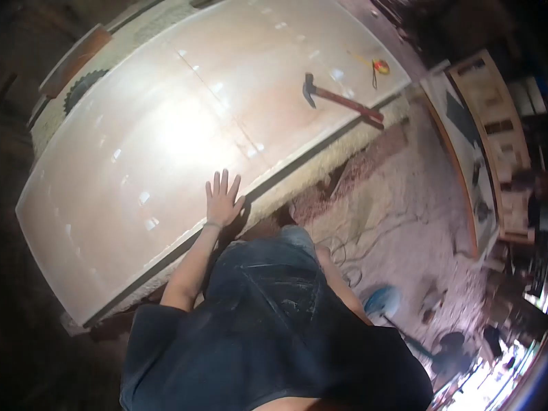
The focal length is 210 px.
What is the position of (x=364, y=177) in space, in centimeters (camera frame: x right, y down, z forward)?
(71.2, -21.7, 153.3)

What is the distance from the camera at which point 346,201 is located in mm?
1513

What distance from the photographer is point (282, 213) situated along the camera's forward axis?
1430 mm

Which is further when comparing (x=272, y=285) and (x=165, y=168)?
(x=165, y=168)

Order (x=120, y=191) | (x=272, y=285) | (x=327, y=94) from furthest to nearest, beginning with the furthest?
(x=327, y=94) > (x=120, y=191) > (x=272, y=285)

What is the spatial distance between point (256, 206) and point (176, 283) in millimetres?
440

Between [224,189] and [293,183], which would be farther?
[293,183]

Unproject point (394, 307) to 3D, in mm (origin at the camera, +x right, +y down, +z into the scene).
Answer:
(1141, 928, 1551)

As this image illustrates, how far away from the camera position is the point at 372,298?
5.105 feet

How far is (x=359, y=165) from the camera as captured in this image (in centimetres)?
152.8

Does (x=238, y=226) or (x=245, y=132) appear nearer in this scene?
(x=245, y=132)

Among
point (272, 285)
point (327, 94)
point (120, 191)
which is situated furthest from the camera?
point (327, 94)

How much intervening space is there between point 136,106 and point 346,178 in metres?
1.406

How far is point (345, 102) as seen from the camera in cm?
68.9

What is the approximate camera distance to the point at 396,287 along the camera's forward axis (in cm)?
160.5

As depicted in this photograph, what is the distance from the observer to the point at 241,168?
652mm

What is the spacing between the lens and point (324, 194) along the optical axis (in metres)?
1.481

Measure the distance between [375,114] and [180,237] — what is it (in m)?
0.923

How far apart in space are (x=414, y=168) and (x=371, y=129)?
1.195 m

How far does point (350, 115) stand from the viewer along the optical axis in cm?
70.5

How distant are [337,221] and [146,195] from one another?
1.275 meters

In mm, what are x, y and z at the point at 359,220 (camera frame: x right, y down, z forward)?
(671, 116, 1546)

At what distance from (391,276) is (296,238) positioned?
4.755 ft
